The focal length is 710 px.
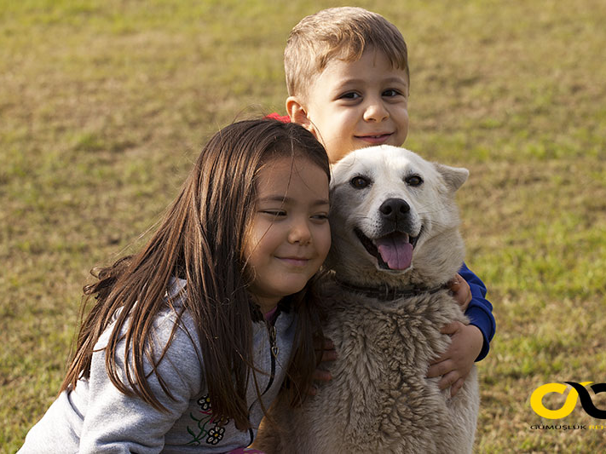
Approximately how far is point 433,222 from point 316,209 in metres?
0.57

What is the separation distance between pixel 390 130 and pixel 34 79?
780cm

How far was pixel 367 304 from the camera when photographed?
9.21 ft

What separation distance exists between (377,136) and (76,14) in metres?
10.6

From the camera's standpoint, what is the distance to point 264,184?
2468 mm

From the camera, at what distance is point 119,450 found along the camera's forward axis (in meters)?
2.24

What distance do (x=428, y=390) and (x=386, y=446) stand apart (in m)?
0.26

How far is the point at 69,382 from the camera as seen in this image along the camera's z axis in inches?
106

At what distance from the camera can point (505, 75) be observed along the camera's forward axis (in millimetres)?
10267

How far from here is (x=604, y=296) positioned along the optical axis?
17.3ft

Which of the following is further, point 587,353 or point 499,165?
point 499,165

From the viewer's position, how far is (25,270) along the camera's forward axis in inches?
227

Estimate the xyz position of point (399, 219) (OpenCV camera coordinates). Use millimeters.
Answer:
(355, -28, 2622)

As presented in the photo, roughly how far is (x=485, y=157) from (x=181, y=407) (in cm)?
634

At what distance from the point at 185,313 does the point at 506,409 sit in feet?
7.81

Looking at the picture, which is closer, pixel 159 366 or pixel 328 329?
pixel 159 366

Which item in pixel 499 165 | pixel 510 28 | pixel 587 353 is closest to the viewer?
pixel 587 353

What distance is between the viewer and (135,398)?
2.29m

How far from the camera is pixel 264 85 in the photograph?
9.77 meters

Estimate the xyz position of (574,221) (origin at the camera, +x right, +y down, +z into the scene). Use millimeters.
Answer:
(2518, -48, 6602)

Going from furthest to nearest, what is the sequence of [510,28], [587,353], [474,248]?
[510,28], [474,248], [587,353]

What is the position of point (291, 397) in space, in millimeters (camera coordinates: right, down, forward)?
(-42, 651, 2721)
